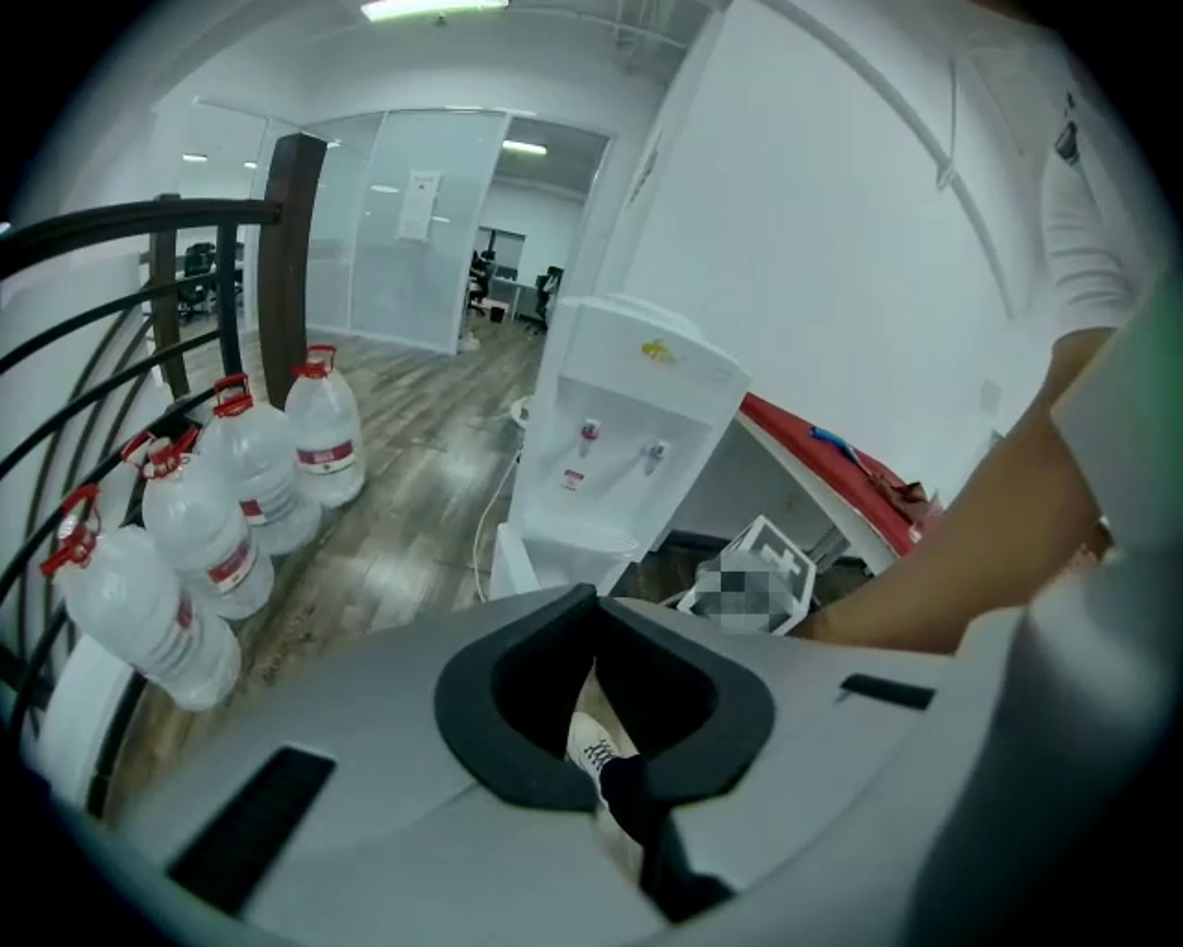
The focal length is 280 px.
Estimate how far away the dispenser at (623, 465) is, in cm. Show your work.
Real span ~ 28.8 cm
Opposite edges: (525, 435), (691, 486)
Apparent span = sqrt((691 - 525)**2 + (486 - 435)**2) = 174 px
Distance from the camera = focal length * real span / apparent span = 280 * 28.8 / 174 = 46.3 cm
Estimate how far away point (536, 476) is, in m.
0.47
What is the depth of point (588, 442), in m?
0.43
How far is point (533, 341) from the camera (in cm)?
383.7
